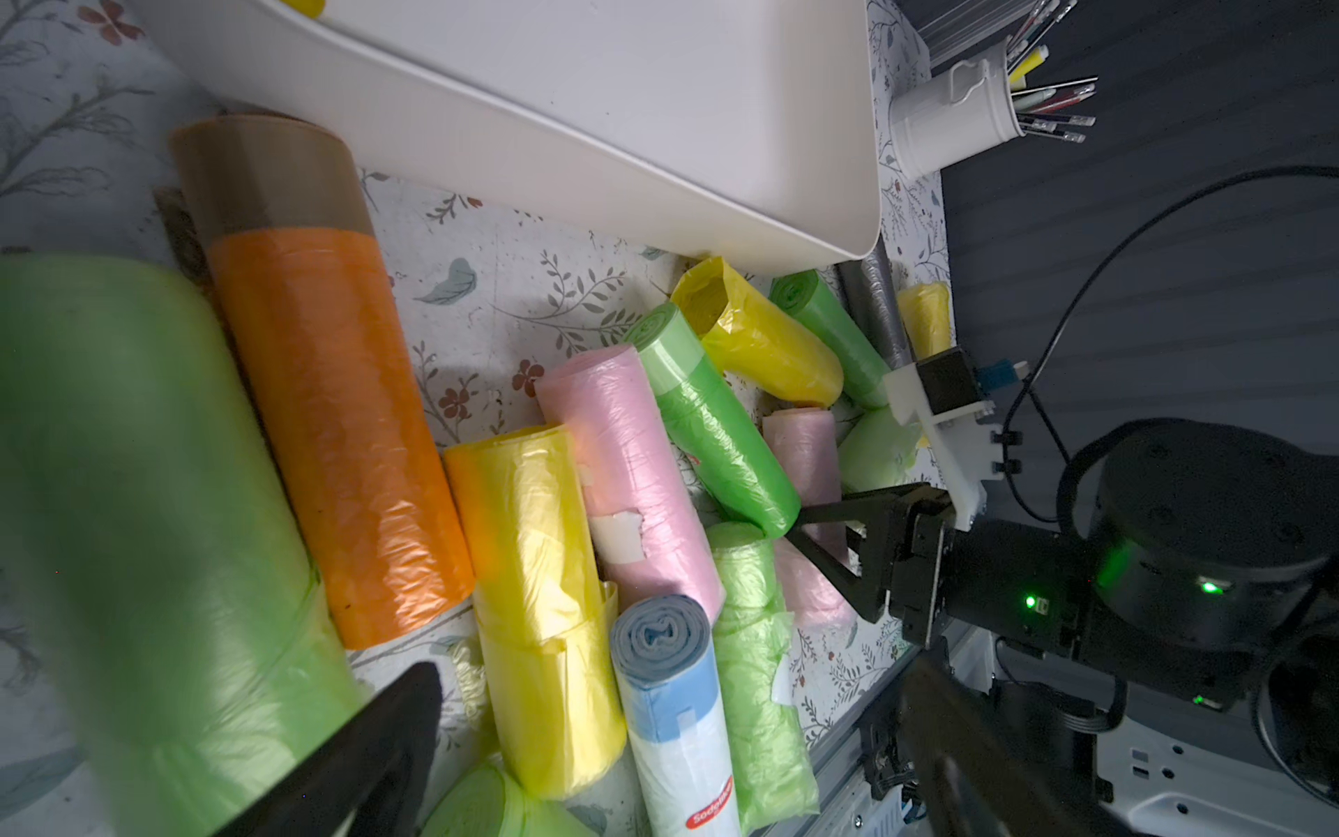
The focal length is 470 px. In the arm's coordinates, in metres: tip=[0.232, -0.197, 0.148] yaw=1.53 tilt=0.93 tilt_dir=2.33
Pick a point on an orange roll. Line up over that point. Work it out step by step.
Orange roll: pixel (339, 434)
Where the gripper would land: (478, 600)
Gap right in the picture ≈ -0.046 m
Gap up in the picture ≈ 0.052 m
Picture right, in the arm's axes = (cos(yaw), sin(yaw)) = (cos(1.53), sin(1.53)) = (0.041, 0.999)
Picture up, in the arm's axes = (-sin(yaw), cos(yaw)) = (-0.999, 0.041)
Move = gap right × picture right + gap up × picture up = -0.046 × (0.041, 0.999) + 0.052 × (-0.999, 0.041) = (-0.054, -0.044) m
New position = tip + move = (0.232, -0.197) + (-0.054, -0.044) = (0.178, -0.241) m
Distance to move = √((-0.054)² + (-0.044)²) = 0.070 m
Lined up to begin with (within 0.02 m)? 0.070 ≥ 0.02, so no
